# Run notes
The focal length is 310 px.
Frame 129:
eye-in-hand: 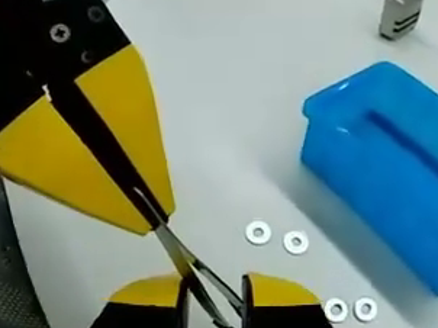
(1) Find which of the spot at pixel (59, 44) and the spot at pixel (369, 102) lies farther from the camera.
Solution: The spot at pixel (369, 102)
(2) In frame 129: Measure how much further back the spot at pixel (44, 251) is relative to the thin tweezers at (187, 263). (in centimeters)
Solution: Approximately 8.1 cm
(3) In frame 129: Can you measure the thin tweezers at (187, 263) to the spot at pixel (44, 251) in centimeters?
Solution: Approximately 13.6 cm
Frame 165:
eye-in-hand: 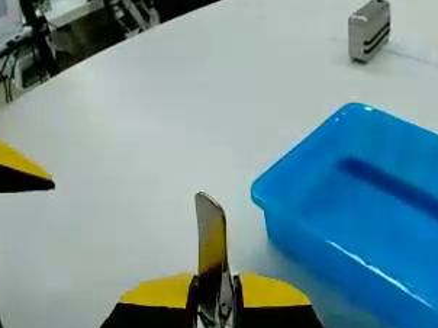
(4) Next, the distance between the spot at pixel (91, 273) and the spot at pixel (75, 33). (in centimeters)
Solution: Approximately 247.7 cm
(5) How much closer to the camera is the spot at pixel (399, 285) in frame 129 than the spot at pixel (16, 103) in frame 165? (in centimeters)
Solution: 35.8 cm
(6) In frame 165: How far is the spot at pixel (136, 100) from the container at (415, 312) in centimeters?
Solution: Approximately 39.6 cm
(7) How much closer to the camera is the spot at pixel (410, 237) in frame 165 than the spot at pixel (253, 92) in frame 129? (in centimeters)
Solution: 10.4 cm
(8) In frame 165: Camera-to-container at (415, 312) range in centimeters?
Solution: Approximately 11.7 cm
